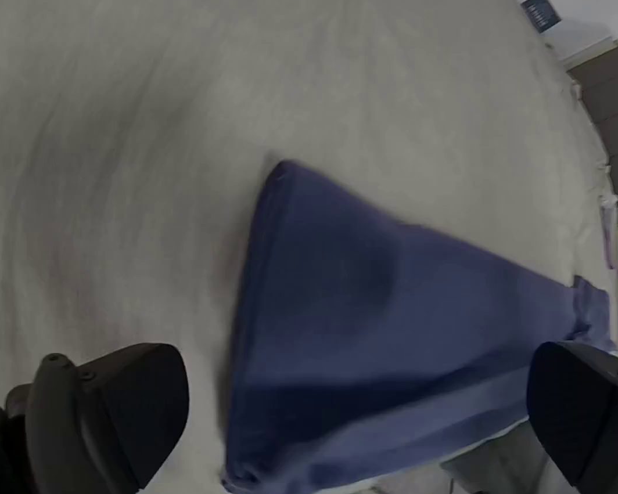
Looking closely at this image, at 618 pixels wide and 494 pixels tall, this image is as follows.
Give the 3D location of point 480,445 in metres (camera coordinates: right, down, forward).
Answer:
(0.129, 0.170, 0.217)

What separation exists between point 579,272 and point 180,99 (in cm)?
61.3

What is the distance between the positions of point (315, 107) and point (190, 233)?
99mm

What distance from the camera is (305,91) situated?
17.0 centimetres

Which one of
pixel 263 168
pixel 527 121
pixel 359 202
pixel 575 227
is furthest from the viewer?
pixel 575 227

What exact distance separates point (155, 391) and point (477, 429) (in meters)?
0.227

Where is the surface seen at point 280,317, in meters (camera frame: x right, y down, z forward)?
(-0.012, 0.030, 0.140)

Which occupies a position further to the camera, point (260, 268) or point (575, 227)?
point (575, 227)

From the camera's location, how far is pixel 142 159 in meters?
0.120

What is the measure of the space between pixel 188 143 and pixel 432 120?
0.640 feet

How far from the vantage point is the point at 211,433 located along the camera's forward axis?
0.120m

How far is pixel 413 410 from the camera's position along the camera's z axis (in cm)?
17.2

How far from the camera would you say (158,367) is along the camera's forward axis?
0.272 ft

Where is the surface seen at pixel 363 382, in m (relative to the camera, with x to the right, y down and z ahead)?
(0.026, 0.071, 0.160)

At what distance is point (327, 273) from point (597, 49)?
4.936 feet

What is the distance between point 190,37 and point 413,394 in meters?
0.227

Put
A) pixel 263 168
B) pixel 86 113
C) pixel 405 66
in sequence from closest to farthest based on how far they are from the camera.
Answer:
1. pixel 86 113
2. pixel 263 168
3. pixel 405 66

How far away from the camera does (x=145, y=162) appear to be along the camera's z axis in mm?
121

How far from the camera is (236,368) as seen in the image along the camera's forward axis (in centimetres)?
13.0

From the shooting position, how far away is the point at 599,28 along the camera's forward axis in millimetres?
737

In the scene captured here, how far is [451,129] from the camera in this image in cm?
25.4

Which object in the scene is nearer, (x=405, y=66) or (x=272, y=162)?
(x=272, y=162)

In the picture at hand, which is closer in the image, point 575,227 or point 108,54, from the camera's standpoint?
point 108,54
